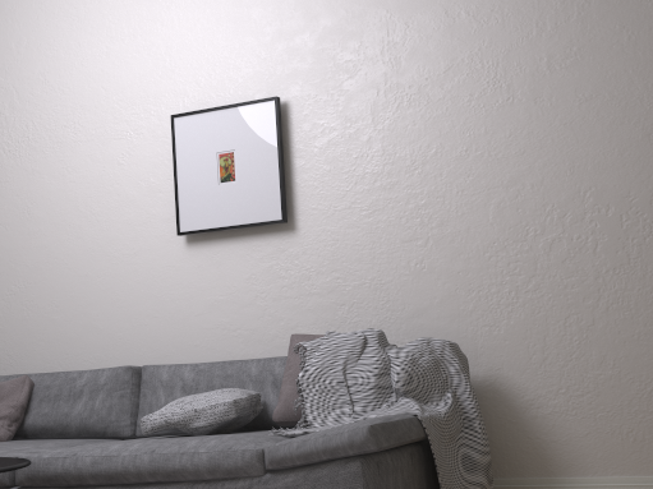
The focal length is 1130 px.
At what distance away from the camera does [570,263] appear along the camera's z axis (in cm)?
457

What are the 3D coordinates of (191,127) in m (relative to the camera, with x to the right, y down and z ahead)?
(-0.63, -0.55, 5.34)

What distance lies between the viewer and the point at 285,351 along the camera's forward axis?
5.11 metres

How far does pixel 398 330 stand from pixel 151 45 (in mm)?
1893

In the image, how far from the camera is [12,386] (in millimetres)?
5250

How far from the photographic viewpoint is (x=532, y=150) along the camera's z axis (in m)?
4.67

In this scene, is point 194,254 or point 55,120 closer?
point 194,254

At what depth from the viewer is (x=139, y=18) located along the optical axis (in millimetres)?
5589

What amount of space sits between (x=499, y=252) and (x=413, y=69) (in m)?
0.89

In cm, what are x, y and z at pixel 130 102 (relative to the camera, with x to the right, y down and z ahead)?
(-96, -69, 558)

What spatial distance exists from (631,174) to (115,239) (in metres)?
2.51

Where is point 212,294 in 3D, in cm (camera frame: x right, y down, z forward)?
(-53, 23, 530)

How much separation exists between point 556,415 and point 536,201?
0.88 m

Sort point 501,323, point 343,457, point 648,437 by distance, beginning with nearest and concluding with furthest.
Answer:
point 343,457
point 648,437
point 501,323

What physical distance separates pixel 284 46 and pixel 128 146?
0.95m

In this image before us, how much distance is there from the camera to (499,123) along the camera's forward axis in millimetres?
4739

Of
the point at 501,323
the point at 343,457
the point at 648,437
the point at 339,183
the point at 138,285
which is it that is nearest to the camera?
the point at 343,457

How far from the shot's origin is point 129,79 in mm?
5594

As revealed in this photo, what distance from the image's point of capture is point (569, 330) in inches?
179

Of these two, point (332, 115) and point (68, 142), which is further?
point (68, 142)

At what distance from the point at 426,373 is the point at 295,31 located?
5.80ft

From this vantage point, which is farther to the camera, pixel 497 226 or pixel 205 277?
pixel 205 277

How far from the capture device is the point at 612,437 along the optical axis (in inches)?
175
